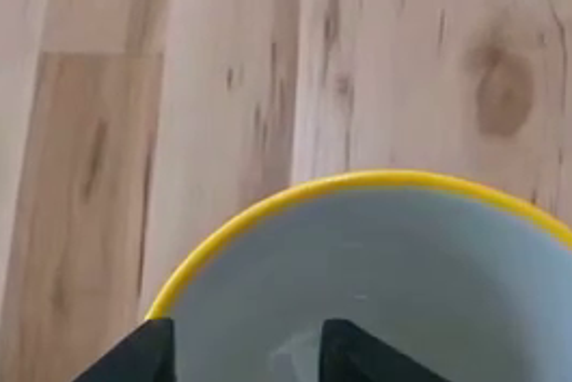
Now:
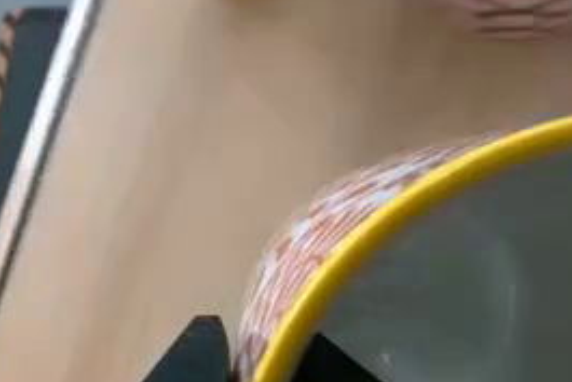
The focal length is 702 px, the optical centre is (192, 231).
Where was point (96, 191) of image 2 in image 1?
out of view
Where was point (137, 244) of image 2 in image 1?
out of view
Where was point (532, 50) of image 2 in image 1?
out of view
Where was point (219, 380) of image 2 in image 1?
on the gripper
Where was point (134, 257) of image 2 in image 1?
out of view
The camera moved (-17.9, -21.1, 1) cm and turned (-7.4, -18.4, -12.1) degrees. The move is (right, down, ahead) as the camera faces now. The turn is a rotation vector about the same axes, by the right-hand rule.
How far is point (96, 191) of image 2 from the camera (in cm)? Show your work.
Same point in image 1: out of view, so can't triangulate
Depth ≈ 30.1 cm
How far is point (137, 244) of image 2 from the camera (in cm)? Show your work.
Same point in image 1: out of view, so can't triangulate
Depth ≈ 28.9 cm
